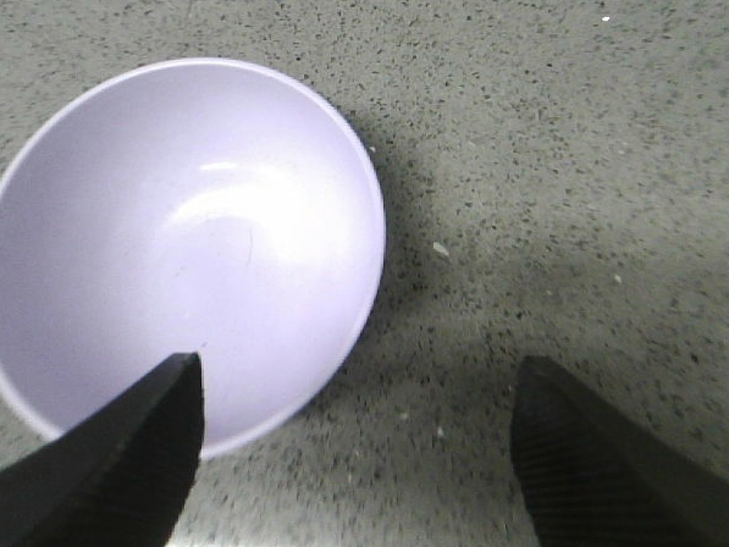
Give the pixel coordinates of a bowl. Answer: column 182, row 236
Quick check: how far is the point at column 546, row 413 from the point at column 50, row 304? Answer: 0.18 m
